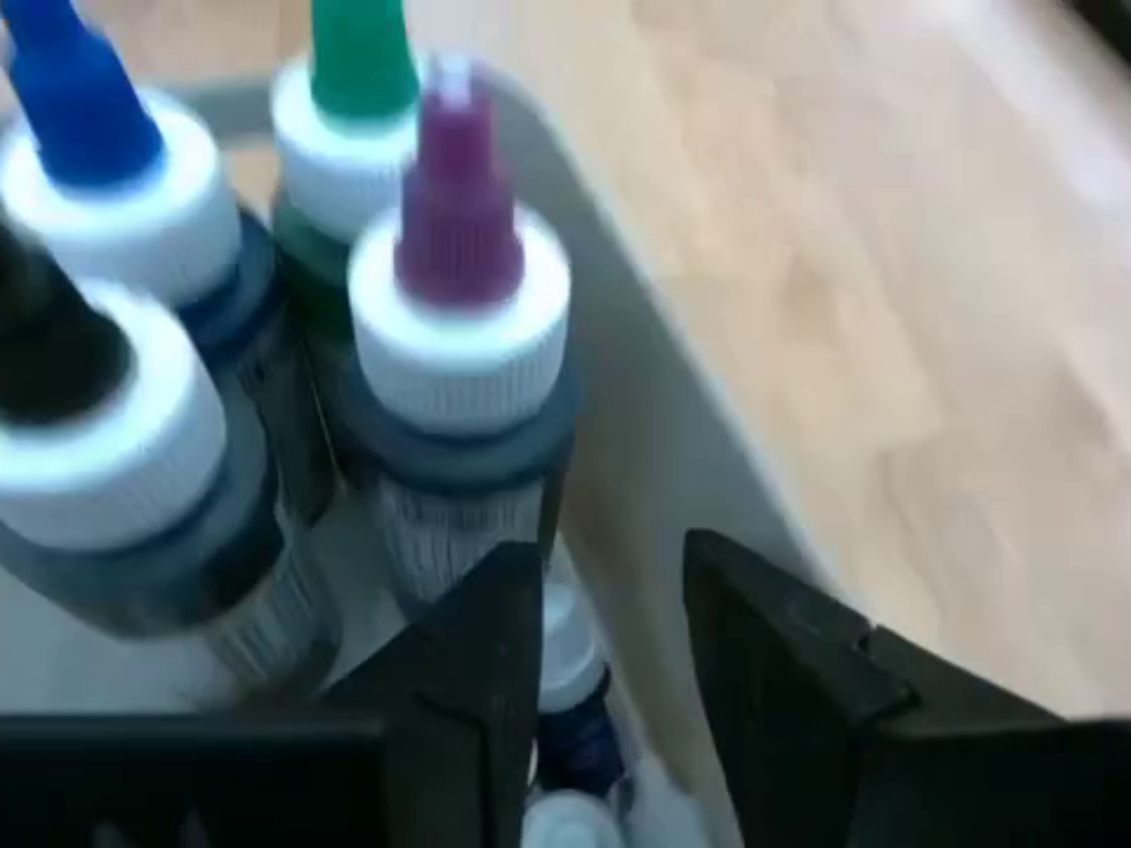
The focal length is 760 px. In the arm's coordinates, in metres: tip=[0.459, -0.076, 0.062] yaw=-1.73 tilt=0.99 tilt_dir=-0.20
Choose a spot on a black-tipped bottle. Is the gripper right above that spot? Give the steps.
Black-tipped bottle: pixel (43, 425)
Spot straight below the gripper: (586, 642)
Offset right in the picture ≈ -0.063 m
Offset up in the picture ≈ -0.004 m
Picture right, in the arm's axes = (cos(yaw), sin(yaw)) = (cos(-1.73), sin(-1.73)) = (-0.159, -0.987)
Picture up, in the arm's axes = (-sin(yaw), cos(yaw)) = (0.987, -0.159)
Move = offset right × picture right + offset up × picture up = -0.063 × (-0.159, -0.987) + (-0.004) × (0.987, -0.159) = (0.006, 0.063) m
Target = tip + move = (0.459, -0.076) + (0.006, 0.063) = (0.465, -0.013) m
Length of the move = √(0.006² + 0.063²) = 0.063 m
Lined up (within 0.02 m)? 0.063 ≥ 0.02, so no
